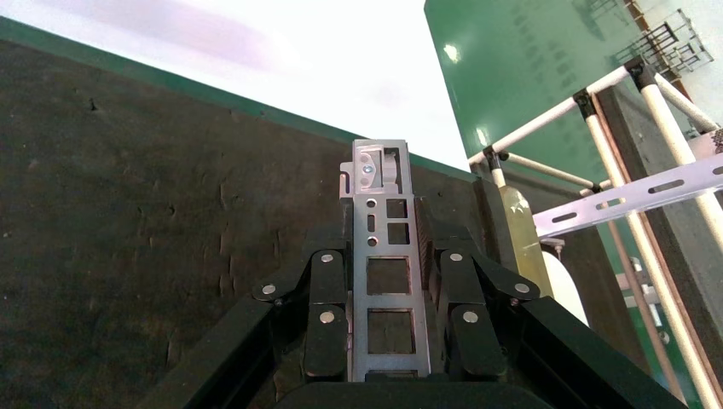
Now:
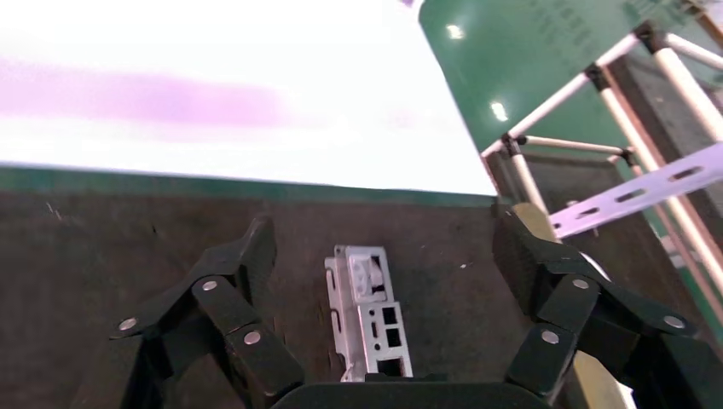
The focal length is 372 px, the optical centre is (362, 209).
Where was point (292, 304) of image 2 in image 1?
[246, 228]
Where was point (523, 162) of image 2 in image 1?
[501, 177]
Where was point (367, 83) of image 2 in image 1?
[363, 51]
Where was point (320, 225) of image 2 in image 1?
[292, 153]
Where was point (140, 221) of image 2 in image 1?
[76, 92]
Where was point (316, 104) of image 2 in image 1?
[308, 58]
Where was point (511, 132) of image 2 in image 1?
[495, 146]
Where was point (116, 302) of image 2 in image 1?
[24, 174]
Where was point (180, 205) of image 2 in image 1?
[131, 88]
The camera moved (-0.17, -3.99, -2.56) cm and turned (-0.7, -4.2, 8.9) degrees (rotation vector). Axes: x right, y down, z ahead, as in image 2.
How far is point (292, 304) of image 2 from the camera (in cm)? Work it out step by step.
Match in image 1: (246, 228)
Lens distortion: small
With the camera's turn undone = (246, 228) rotated by (0.7, 4.2, -8.9) degrees = (279, 238)
Shift in y = 238 − 304 = -66 px
Pixels from centre = 238 − 209 = 29 px
Depth = (focal length × move down − pixels from centre × move ahead) ÷ shift = (372 × (-3.99) − 29 × (-2.56)) ÷ (-66) = (-1484.28 − (-74.24)) ÷ (-66) = -1410.04 ÷ (-66) = 21.4 cm
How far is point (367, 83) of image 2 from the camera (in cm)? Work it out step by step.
Match in image 1: (363, 51)
Lens distortion: small
With the camera's turn undone = (363, 51) rotated by (0.7, 4.2, -8.9) degrees = (365, 45)
Shift in y = 45 − 83 = -38 px
Pixels from centre = 45 − 209 = -164 px
Depth = (focal length × move down − pixels from centre × move ahead) ÷ shift = (372 × (-3.99) − (-164) × (-2.56)) ÷ (-38) = (-1484.28 − 419.84) ÷ (-38) = -1904.12 ÷ (-38) = 50.1 cm
